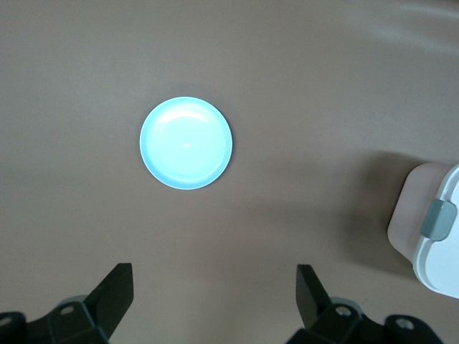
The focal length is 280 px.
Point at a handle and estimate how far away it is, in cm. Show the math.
Location: (433, 229)
Endpoints: (431, 240), (446, 201)
Span in pixels = sqrt((446 - 431)**2 + (240 - 201)**2) = 42 px
Real span ~ 6.7 cm
Depth = focal length * real span / span in pixels = 280 * 6.7 / 42 = 44.7 cm
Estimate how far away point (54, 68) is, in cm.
55.4
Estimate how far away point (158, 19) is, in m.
0.54
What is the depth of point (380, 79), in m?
0.55
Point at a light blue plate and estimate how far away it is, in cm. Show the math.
Location: (186, 143)
Endpoints: (140, 143), (232, 143)
Span in pixels = 232 - 140 = 92 px
Real span ~ 18.7 cm
Depth = focal length * real span / span in pixels = 280 * 18.7 / 92 = 56.9 cm
